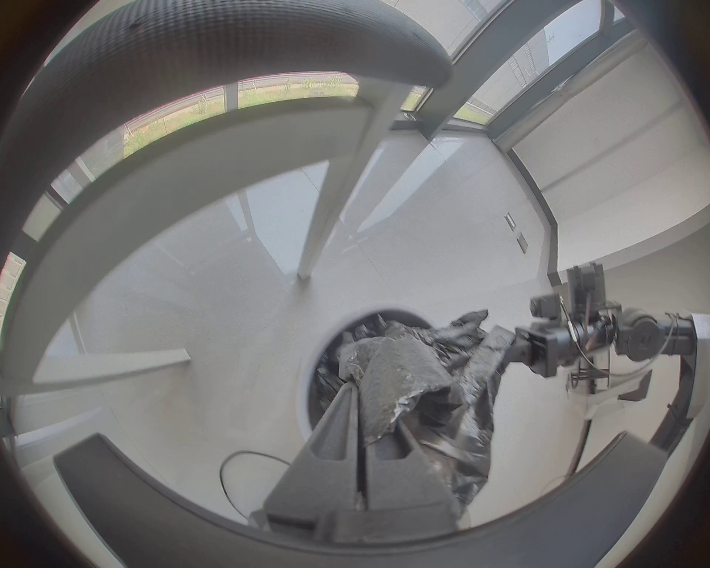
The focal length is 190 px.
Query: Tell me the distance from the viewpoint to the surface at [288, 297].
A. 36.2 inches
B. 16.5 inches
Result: B. 16.5 inches
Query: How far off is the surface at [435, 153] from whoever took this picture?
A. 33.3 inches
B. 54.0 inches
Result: A. 33.3 inches
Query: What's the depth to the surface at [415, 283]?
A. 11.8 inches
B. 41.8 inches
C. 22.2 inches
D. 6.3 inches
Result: C. 22.2 inches
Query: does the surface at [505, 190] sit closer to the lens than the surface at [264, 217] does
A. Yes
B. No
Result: B. No
